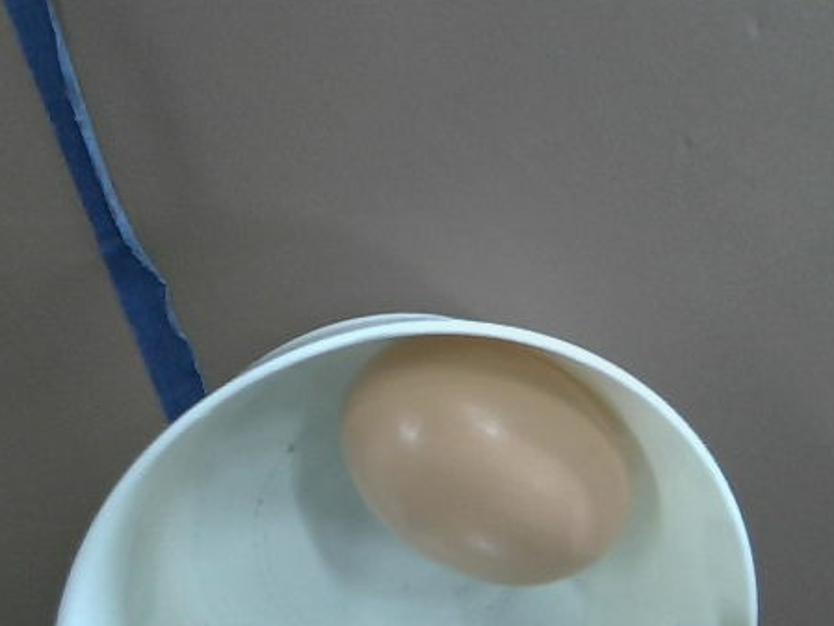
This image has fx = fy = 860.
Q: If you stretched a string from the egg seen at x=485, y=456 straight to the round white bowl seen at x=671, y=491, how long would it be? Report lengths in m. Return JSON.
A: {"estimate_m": 0.045}
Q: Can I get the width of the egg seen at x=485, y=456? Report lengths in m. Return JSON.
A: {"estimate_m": 0.060}
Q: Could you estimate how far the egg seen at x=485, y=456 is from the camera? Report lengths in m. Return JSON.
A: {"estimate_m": 0.155}
